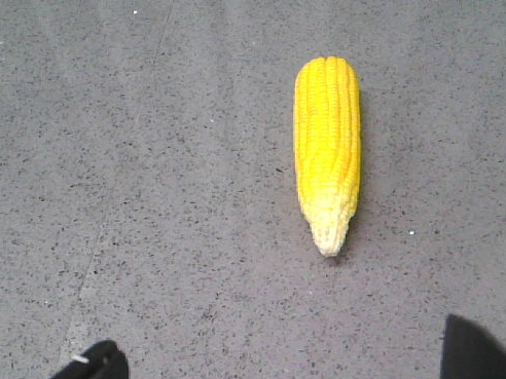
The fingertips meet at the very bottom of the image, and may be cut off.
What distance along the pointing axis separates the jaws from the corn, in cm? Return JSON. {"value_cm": 24.7}
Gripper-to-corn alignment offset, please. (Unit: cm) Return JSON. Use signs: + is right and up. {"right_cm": 3.0, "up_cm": 0.8}
